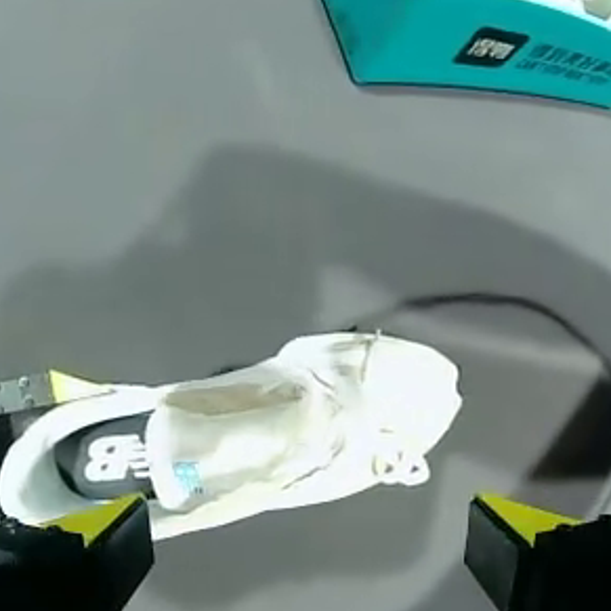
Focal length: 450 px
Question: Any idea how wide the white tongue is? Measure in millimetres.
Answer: 91 mm

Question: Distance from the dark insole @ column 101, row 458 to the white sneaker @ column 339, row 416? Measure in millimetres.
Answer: 147 mm

